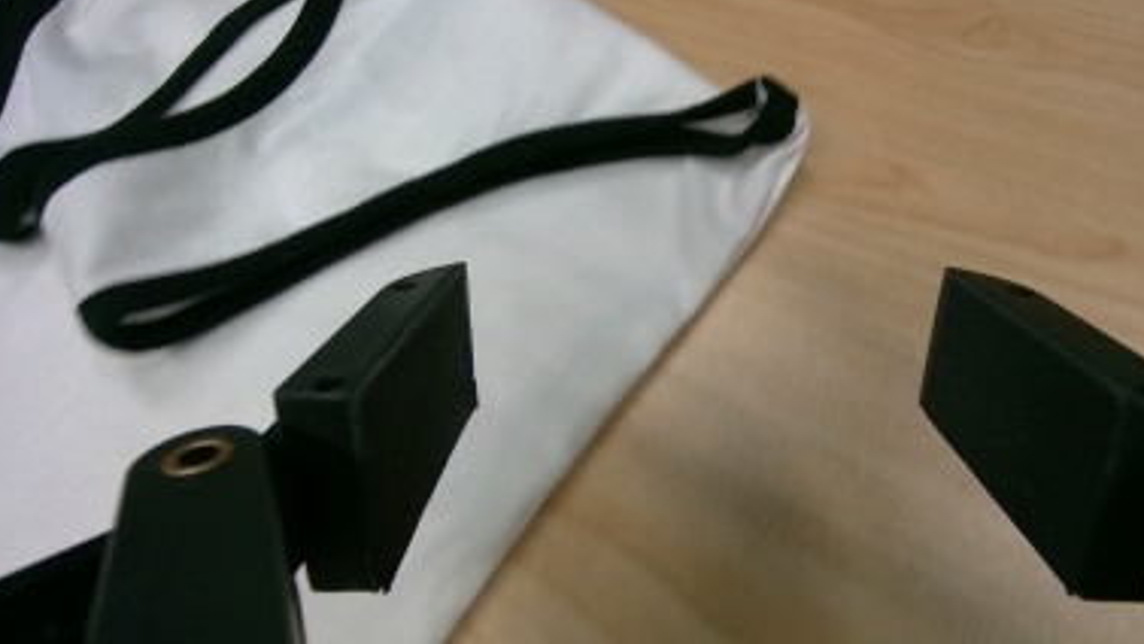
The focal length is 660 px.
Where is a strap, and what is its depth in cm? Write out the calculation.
Position in the image: (144, 314)
Edge pixels: (90, 324), (787, 93)
Span in the image = √((787 − 90)² + (324 − 93)²) = 734 px
Actual span ≈ 18.7 cm
Distance = focal length × actual span ÷ span in the image = 660 × 18.7 ÷ 734 = 16.8 cm
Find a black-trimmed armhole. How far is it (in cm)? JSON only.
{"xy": [37, 165], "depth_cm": 19.8}
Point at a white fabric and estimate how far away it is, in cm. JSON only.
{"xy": [471, 59], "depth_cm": 20.4}
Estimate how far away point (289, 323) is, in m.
0.16
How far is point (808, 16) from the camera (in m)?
0.20
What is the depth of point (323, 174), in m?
0.19
